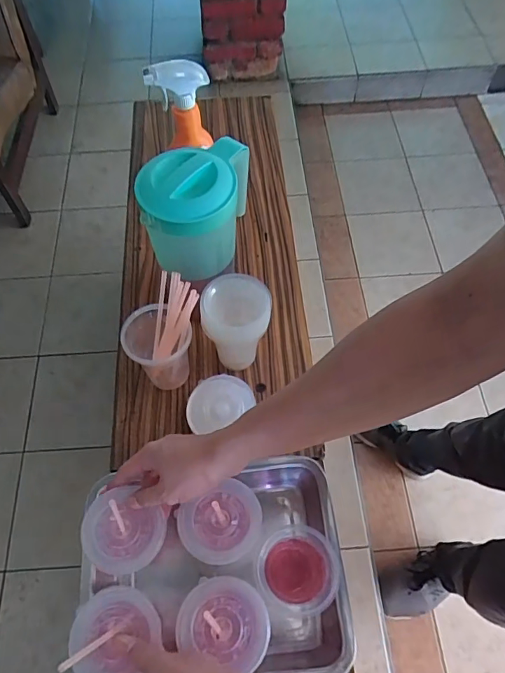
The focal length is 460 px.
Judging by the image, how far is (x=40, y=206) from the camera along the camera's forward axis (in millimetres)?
1629

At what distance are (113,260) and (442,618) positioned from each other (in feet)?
4.522

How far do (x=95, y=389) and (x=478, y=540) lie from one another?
112.4 centimetres

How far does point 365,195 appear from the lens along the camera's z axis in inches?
70.87

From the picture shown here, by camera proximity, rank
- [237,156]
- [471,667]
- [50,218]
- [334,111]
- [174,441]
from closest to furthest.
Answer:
1. [174,441]
2. [237,156]
3. [471,667]
4. [50,218]
5. [334,111]

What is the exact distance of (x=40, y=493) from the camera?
1.175 m

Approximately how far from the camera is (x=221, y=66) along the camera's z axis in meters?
1.861

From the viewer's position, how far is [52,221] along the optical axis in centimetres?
162.7

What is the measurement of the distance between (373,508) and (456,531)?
0.725 feet

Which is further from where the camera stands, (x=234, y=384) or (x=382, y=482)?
(x=382, y=482)

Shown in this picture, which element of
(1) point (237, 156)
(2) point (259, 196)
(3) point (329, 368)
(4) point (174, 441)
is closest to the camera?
(3) point (329, 368)

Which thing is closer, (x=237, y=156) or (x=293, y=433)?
(x=293, y=433)

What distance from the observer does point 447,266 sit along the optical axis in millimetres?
1645

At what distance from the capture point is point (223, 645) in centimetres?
43.6

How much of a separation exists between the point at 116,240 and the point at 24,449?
73.2 cm

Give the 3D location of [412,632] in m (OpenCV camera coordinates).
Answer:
(0.390, 0.720, 1.091)

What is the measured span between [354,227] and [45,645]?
1.556 m

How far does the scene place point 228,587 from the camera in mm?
460

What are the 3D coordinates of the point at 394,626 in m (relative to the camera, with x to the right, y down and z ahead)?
(0.347, 0.708, 1.094)

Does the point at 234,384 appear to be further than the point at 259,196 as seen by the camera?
No

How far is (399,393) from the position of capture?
386 mm

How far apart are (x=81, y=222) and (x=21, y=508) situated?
96.9 cm

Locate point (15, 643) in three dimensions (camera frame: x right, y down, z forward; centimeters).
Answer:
(-54.8, 71.0, 101.2)
